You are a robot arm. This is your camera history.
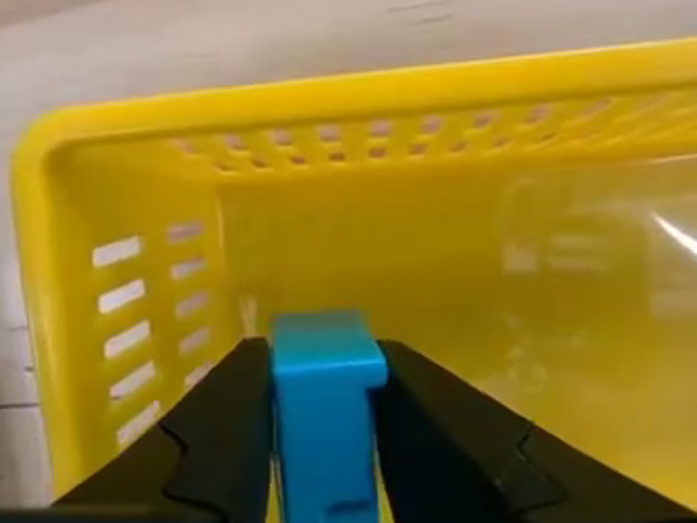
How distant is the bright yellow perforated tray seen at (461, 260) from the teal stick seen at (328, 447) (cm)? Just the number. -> 5.7
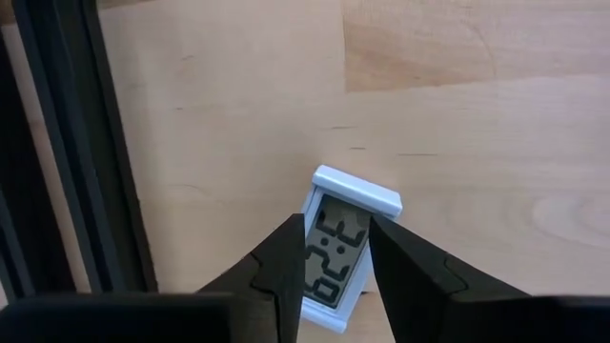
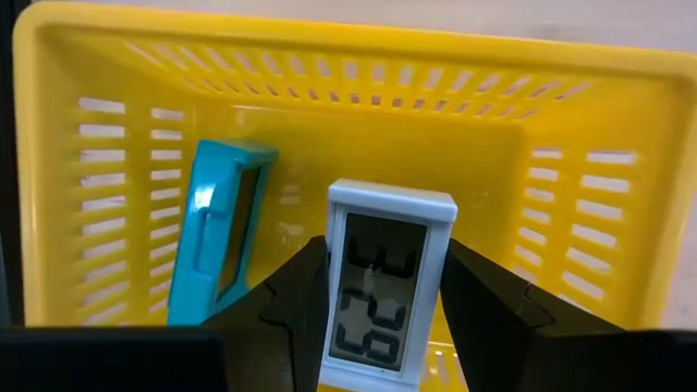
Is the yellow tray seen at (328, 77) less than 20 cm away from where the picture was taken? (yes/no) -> yes
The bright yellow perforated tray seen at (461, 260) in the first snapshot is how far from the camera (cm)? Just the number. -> 13.8
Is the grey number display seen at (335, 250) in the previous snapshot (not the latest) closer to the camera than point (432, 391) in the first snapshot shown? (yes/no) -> no
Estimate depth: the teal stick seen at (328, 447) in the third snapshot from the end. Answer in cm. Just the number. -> 9.3
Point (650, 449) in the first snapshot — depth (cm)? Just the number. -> 14.2
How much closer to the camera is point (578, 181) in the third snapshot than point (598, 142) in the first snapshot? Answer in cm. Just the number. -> 2.7
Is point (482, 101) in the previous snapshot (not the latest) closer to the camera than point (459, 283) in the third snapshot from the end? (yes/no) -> yes
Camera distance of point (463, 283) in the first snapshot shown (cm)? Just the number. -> 13.9
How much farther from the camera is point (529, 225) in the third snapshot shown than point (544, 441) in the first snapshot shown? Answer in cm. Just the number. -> 4.9
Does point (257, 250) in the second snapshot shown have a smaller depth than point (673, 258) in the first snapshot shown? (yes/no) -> yes
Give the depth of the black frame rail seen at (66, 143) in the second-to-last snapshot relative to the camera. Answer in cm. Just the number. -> 13.1
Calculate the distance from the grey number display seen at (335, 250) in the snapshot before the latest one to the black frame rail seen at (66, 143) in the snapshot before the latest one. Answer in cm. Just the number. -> 12.2
